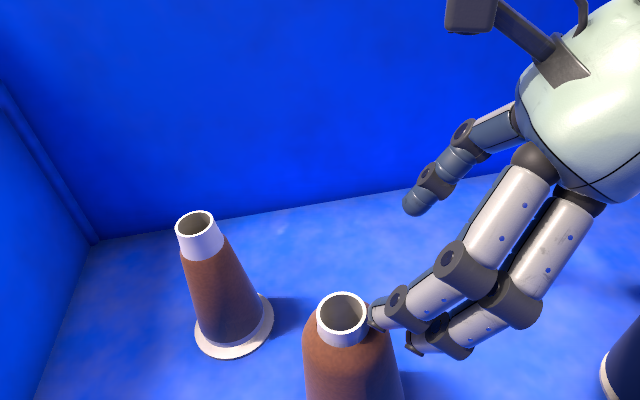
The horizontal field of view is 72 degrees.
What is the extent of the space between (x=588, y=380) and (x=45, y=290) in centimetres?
42.2

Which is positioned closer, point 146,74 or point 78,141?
point 146,74

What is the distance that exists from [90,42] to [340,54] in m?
0.196

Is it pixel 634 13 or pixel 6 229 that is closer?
pixel 634 13

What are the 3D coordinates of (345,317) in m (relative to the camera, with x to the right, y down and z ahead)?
(0.014, 0.067, 0.252)

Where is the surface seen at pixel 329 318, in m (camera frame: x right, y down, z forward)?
(0.005, 0.066, 0.247)

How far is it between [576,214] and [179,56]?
30.6 cm

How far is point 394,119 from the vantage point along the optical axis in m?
0.418

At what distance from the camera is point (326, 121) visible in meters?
0.410

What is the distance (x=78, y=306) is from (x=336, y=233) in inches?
9.66

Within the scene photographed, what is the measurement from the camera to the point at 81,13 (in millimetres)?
327

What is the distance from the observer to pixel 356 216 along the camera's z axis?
1.475 feet

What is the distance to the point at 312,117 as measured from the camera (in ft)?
1.331

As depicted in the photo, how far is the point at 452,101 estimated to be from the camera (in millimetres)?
413

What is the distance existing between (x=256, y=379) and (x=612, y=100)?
0.284 metres

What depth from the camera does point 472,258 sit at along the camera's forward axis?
0.168 m

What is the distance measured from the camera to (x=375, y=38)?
1.202 ft

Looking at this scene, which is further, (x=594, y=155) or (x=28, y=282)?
(x=28, y=282)

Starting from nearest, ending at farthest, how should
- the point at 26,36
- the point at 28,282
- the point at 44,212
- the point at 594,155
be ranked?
the point at 594,155
the point at 26,36
the point at 28,282
the point at 44,212

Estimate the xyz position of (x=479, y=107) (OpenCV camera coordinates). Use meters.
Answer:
(0.152, -0.088, 0.421)

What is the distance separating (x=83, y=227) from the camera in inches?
17.47

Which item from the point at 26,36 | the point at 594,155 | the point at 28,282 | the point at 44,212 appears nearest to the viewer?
the point at 594,155

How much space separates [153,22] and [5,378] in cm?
27.8
